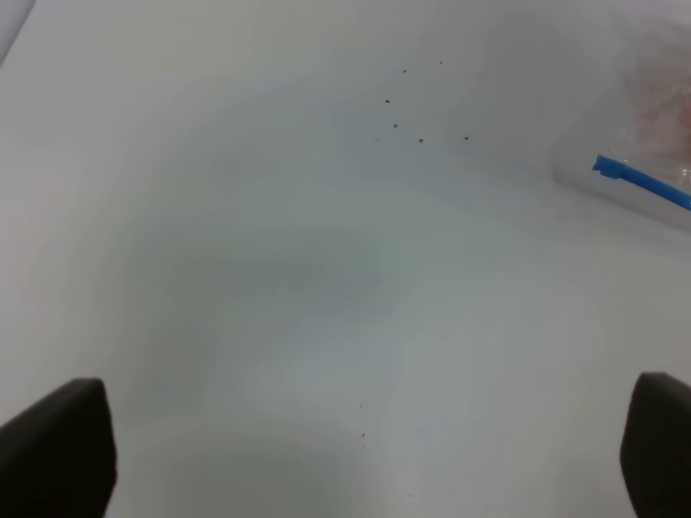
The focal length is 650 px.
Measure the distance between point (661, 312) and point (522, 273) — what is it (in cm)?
7.6

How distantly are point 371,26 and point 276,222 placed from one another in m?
0.182

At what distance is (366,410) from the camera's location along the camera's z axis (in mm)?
330

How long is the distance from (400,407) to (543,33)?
0.301 m

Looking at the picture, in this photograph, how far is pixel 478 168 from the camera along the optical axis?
0.411 meters

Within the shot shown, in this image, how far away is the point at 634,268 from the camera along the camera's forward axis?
376 millimetres

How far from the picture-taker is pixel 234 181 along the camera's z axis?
1.326 ft

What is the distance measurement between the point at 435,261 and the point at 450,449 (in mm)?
107

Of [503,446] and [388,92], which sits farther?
[388,92]

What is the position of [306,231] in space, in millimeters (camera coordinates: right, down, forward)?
(-27, -19, 386)

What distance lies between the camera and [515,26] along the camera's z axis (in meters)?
0.479

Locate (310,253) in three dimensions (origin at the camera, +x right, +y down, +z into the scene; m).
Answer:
(-0.024, -0.006, 0.378)

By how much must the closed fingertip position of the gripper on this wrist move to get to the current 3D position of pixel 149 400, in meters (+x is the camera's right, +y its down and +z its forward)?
(-0.038, -0.007, -0.012)

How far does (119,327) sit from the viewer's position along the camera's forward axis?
0.353 m

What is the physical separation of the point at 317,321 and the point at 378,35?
231 millimetres

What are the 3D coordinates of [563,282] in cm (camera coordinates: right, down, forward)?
(11.9, 1.1, 37.0)

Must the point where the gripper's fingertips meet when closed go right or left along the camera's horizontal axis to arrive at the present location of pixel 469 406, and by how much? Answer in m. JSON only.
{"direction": "right", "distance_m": 0.056}

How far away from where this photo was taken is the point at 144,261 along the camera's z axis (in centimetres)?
37.4

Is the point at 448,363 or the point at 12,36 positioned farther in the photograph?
the point at 12,36

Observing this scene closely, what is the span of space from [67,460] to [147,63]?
412 millimetres

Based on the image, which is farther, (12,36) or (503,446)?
(12,36)

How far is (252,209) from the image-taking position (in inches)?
15.48

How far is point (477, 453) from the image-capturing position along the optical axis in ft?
1.051

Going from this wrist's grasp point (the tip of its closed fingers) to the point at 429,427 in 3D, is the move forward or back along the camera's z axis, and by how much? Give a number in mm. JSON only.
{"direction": "forward", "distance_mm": 202}

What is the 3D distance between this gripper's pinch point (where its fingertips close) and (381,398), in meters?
0.213
